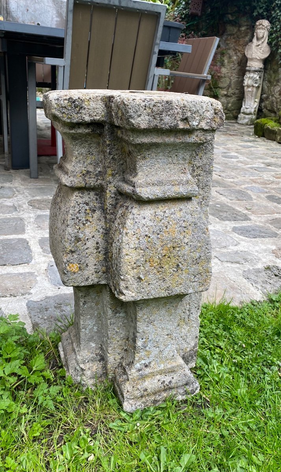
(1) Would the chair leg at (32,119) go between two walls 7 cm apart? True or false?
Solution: true
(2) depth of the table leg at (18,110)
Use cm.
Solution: ~357.7 cm
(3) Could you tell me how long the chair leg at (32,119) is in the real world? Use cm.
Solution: ~65.9 cm
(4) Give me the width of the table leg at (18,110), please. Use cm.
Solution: ~10.0 cm
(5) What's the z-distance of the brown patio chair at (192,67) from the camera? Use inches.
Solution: ~158.4 in
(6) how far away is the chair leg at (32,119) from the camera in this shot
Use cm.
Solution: ~346.8 cm
